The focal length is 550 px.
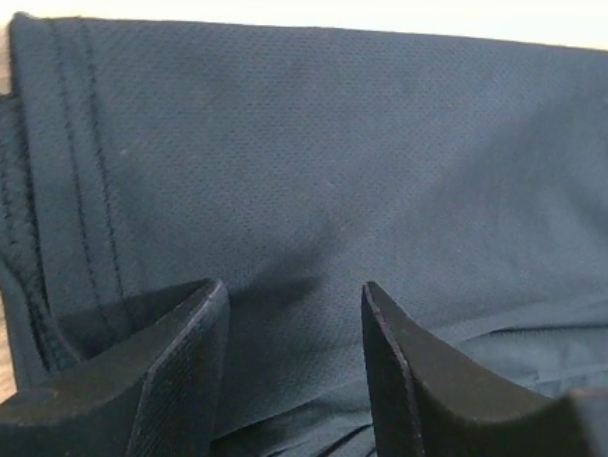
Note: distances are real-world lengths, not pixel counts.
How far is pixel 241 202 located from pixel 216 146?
16mm

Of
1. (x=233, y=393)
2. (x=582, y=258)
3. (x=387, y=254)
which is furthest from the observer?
(x=582, y=258)

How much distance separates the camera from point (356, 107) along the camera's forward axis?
158mm

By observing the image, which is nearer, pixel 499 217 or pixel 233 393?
pixel 233 393

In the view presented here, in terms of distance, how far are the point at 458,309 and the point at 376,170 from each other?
0.199 ft

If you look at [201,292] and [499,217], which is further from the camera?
[499,217]

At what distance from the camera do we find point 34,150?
0.402ft

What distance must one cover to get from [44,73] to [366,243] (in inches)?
3.85

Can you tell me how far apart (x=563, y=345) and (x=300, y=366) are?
12.1 cm

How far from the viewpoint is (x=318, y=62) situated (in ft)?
0.490

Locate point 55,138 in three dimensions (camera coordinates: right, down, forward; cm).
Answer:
(-5.6, -2.0, 12.4)

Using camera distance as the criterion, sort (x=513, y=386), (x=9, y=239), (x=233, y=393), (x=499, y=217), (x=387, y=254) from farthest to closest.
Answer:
(x=499, y=217) → (x=387, y=254) → (x=233, y=393) → (x=9, y=239) → (x=513, y=386)

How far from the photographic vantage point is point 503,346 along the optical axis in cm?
20.2

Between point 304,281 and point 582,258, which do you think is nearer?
point 304,281

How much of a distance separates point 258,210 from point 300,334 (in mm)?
39

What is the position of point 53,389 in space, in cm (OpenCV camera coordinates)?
(-3.6, 2.3, 7.9)

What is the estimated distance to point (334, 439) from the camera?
0.176 metres

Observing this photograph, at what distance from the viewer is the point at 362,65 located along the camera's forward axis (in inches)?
6.13

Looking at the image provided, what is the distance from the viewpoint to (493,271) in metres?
0.195

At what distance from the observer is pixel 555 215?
0.674 feet

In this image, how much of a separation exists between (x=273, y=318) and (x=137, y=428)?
85 millimetres

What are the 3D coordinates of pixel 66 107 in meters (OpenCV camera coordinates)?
(-0.054, -0.028, 0.125)

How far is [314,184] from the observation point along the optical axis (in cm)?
15.7
